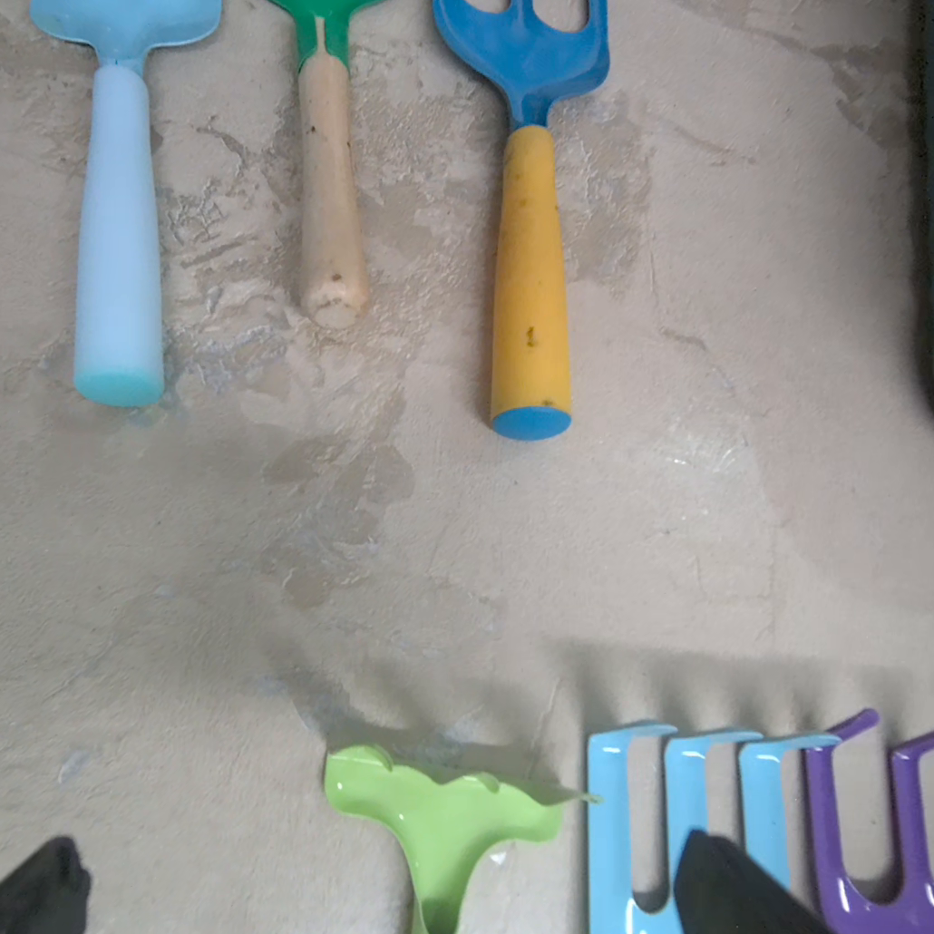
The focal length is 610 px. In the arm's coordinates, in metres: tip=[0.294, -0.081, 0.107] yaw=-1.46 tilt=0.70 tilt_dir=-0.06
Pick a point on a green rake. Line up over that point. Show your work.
Green rake: at (444, 816)
Going straight down, the gripper lands at: (356, 777)
Gap right in the image ≈ 0.026 m
Gap up in the image ≈ -0.011 m
Image right, in the arm's axes = (cos(yaw), sin(yaw)) = (cos(-1.46), sin(-1.46)) = (0.111, -0.994)
Image up, in the arm's axes = (-sin(yaw), cos(yaw)) = (0.994, 0.111)
Move = gap right · image right + gap up · image up = 0.026 · (0.111, -0.994) + (-0.011) · (0.994, 0.111) = (-0.008, -0.027) m
Goal = tip + move = (0.294, -0.081) + (-0.008, -0.027) = (0.286, -0.108) m
Distance to move = √((-0.008)² + (-0.027)²) = 0.028 m
Already lined up (within 0.02 m)? 0.028 ≥ 0.02, so no
